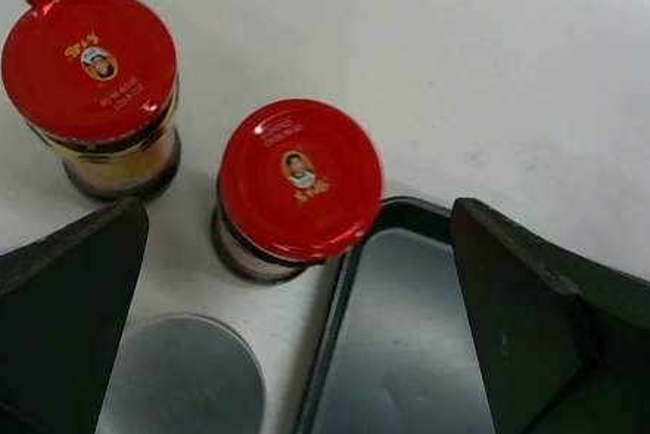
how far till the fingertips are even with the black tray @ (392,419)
It's 0.8 centimeters.
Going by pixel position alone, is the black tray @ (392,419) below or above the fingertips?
In the camera image, the black tray @ (392,419) is below the fingertips.
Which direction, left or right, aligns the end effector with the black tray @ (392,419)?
My answer: right.
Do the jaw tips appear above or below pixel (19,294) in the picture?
The jaw tips appear above pixel (19,294) in the picture.
